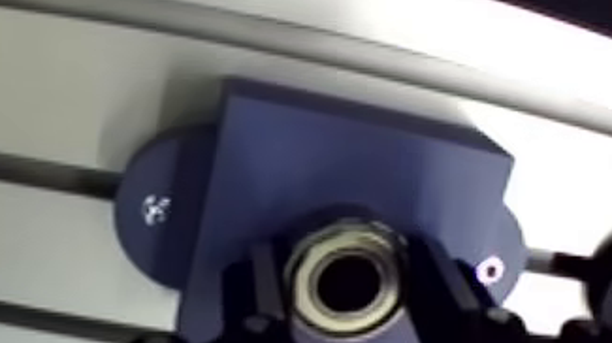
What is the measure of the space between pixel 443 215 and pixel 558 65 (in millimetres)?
58

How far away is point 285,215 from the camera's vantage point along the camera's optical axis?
178 millimetres

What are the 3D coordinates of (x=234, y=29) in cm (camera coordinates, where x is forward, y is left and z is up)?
(18.8, 1.9, 3.8)

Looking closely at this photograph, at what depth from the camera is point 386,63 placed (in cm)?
19.7

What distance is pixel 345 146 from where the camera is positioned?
0.569ft

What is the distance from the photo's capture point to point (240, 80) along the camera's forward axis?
0.608 feet

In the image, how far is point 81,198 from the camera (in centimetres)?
19.6

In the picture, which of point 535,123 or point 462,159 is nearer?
point 462,159

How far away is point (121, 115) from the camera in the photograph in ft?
0.618

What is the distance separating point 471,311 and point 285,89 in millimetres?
77

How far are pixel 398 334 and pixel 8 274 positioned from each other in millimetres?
116

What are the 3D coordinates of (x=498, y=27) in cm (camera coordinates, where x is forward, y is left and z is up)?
(19.2, -5.3, 3.9)

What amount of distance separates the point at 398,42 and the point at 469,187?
0.043 m

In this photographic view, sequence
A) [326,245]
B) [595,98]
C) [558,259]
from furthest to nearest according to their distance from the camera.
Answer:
1. [558,259]
2. [595,98]
3. [326,245]

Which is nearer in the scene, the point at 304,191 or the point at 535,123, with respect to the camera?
the point at 304,191

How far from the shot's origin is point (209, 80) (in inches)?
7.40

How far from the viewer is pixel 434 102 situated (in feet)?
0.655

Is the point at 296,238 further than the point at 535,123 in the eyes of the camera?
No

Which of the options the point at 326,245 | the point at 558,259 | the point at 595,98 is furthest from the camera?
the point at 558,259

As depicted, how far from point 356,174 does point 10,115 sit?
0.093m

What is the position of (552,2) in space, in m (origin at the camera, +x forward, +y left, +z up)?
(0.194, -0.071, 0.048)

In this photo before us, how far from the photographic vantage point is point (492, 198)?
7.21 inches

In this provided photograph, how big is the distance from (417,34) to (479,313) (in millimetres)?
81
